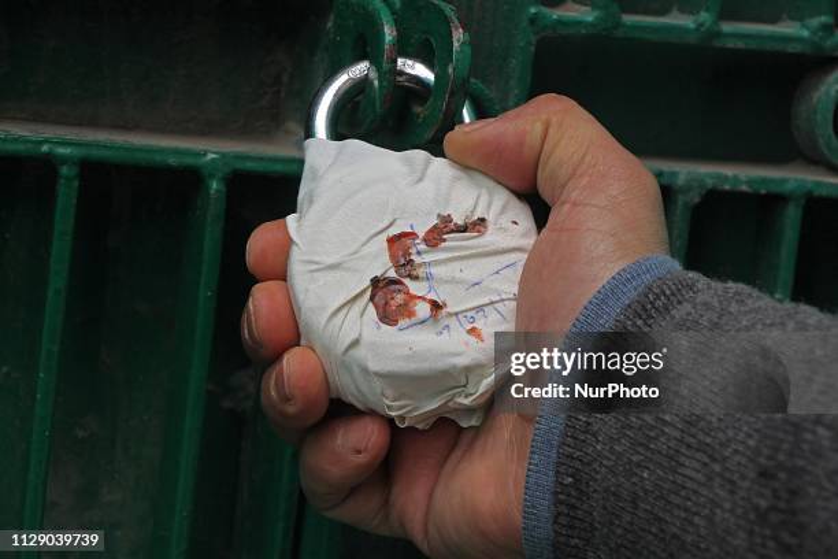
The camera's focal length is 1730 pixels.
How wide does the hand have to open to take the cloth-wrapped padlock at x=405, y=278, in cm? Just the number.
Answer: 7.6
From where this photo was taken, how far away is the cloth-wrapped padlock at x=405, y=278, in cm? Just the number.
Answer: 53.8
